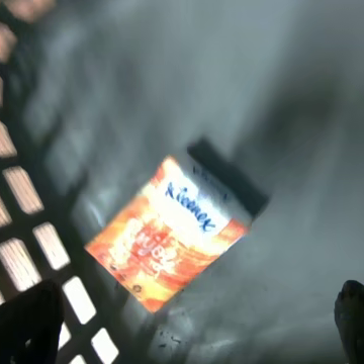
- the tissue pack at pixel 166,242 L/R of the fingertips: left
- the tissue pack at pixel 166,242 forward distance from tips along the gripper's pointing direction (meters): 0.06
